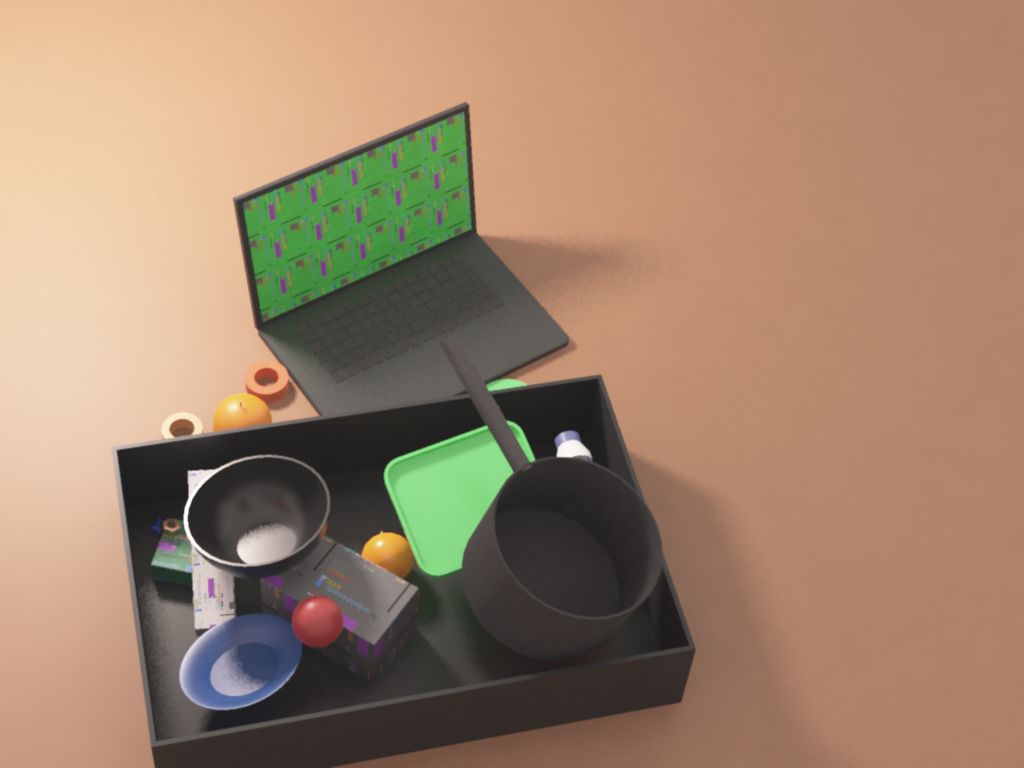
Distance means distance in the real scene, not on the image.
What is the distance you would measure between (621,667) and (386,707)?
0.26 m

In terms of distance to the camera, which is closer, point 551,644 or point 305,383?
point 551,644

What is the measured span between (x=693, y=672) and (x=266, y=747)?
513 mm

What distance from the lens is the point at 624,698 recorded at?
211.4cm

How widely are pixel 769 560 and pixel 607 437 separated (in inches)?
9.85

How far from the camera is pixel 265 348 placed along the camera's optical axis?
8.034 ft

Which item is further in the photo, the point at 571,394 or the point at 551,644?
the point at 571,394

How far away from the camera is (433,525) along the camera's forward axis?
7.141ft

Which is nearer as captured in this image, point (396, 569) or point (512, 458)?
point (512, 458)

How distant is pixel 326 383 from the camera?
7.884 feet

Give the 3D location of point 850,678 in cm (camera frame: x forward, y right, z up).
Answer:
(219.1, 39.9, -34.7)

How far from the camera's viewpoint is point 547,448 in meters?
2.37

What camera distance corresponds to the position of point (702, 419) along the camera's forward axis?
242.1 centimetres

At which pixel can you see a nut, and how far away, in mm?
(169, 530), 2203 mm

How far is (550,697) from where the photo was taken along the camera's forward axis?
2070 millimetres

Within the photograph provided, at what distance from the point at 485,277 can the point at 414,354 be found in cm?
16.9

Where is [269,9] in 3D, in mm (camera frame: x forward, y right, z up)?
(2874, -375, 579)

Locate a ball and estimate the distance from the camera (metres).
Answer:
[317, 621], 2.037 metres

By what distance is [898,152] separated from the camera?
276.4 centimetres
